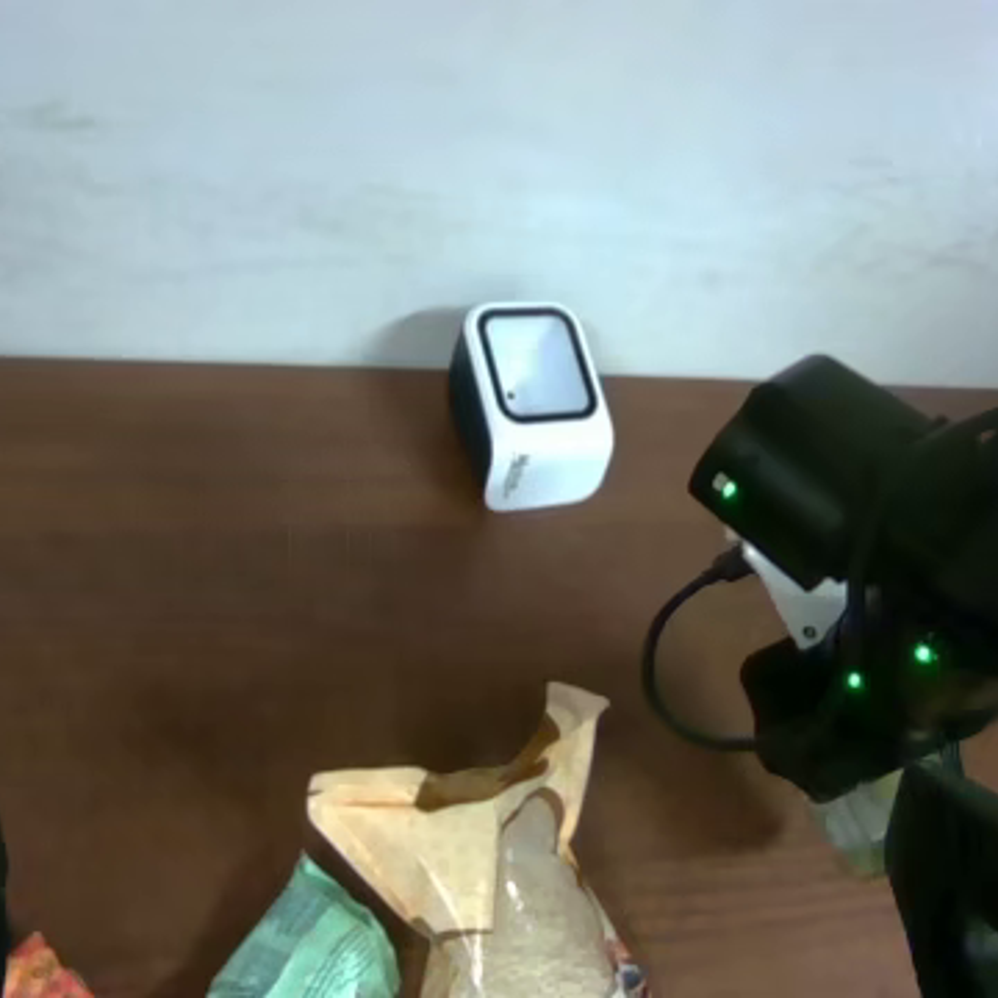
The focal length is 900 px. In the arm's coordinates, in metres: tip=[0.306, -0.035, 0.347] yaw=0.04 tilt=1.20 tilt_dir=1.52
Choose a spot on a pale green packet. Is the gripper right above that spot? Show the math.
Pale green packet: pixel (317, 952)
Going straight down, the gripper lands: below the picture
Offset right in the picture ≈ 0.013 m
Offset up in the picture ≈ 0.072 m
Picture right, in the arm's axes = (cos(yaw), sin(yaw)) = (cos(0.04), sin(0.04)) = (0.999, 0.040)
Picture up, in the arm's axes = (-sin(yaw), cos(yaw)) = (-0.040, 0.999)
Move = offset right × picture right + offset up × picture up = 0.013 × (0.999, 0.040) + 0.072 × (-0.040, 0.999) = (0.010, 0.072) m
New position = tip + move = (0.306, -0.035) + (0.010, 0.072) = (0.316, 0.037) m
Length of the move = √(0.010² + 0.072²) = 0.073 m
Lined up (within 0.02 m)? 0.073 ≥ 0.02, so no
